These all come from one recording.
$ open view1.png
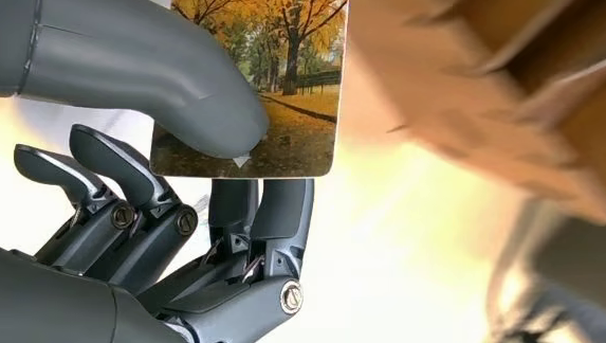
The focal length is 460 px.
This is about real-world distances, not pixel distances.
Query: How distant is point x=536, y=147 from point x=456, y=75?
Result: Approximately 4.6 centimetres.
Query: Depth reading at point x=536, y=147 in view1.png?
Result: Roughly 20.4 centimetres.
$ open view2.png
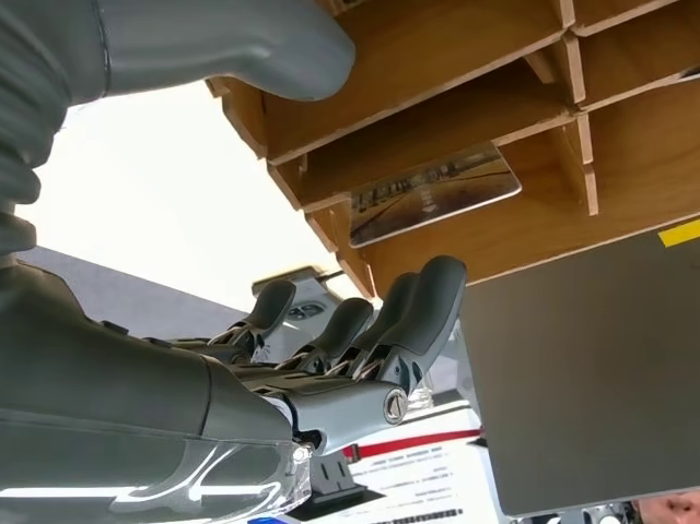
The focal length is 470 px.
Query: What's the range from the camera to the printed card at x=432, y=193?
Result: 14.8 centimetres or so.
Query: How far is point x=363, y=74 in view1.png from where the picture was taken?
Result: Somewhere near 28.5 centimetres.
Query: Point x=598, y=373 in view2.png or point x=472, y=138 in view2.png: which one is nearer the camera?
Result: Point x=472, y=138 in view2.png.
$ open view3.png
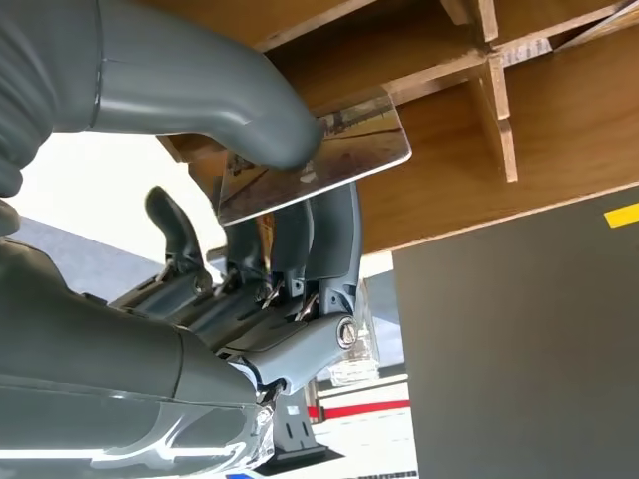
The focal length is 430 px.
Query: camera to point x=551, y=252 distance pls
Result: It's roughly 27.2 centimetres from the lens.
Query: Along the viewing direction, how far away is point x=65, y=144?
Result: Looks like 30.2 centimetres.
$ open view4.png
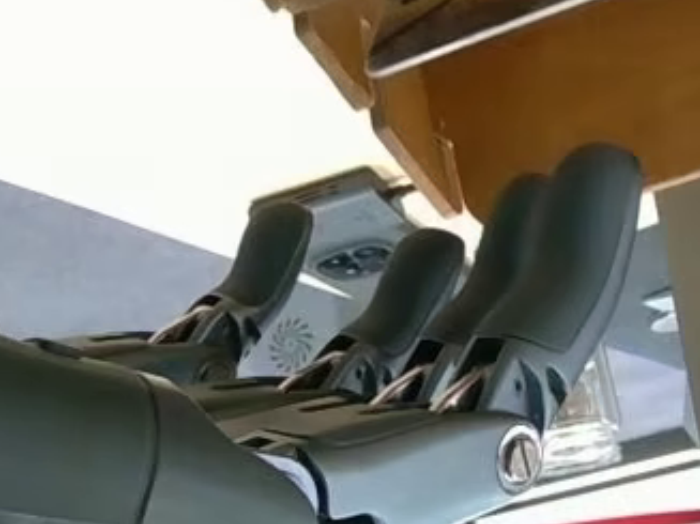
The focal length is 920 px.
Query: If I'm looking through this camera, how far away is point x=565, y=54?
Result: Its depth is about 18.5 centimetres.
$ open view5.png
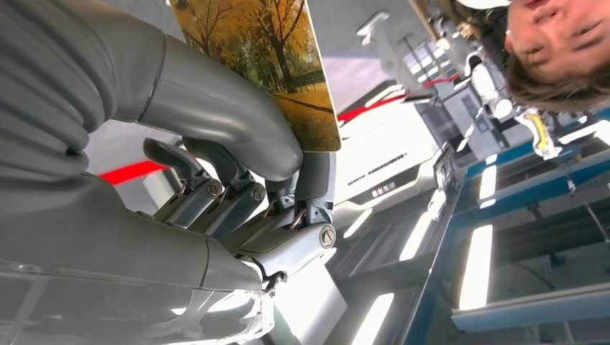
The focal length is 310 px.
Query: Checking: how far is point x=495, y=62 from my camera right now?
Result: 169.2 centimetres, roughly.
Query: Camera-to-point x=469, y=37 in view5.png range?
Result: 182.6 centimetres from the camera.
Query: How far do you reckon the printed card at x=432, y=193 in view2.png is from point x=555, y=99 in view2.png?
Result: I get 5.6 centimetres.
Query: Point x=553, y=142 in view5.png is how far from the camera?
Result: Its depth is about 164.6 centimetres.
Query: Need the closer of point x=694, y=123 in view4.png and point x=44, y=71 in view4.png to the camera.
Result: That's point x=694, y=123 in view4.png.
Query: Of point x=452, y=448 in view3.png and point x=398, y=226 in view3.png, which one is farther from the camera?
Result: Point x=452, y=448 in view3.png sits farther back.
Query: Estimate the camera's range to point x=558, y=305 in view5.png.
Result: It's about 186.0 centimetres away.
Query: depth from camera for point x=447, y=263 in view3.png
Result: Looks like 30.8 centimetres.
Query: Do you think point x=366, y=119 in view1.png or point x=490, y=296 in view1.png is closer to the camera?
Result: The closer one is point x=366, y=119 in view1.png.
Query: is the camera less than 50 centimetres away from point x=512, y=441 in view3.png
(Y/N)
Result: Y
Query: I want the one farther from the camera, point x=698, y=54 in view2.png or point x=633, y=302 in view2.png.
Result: point x=633, y=302 in view2.png
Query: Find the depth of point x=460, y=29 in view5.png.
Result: That's 183.7 centimetres.
